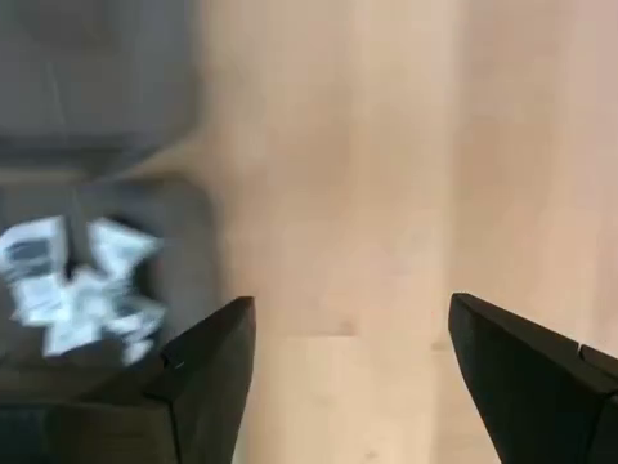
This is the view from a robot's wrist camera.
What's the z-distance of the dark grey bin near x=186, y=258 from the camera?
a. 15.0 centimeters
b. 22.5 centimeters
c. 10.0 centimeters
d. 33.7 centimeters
b
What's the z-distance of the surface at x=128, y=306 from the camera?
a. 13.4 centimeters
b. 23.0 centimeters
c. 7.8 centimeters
b
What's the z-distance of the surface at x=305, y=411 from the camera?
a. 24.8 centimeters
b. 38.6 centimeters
a
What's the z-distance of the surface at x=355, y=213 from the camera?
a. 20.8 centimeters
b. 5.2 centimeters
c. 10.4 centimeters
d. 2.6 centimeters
a
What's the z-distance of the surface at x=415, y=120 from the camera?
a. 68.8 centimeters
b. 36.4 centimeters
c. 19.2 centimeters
c
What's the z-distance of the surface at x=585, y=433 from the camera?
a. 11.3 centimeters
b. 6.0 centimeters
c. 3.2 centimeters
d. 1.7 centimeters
b
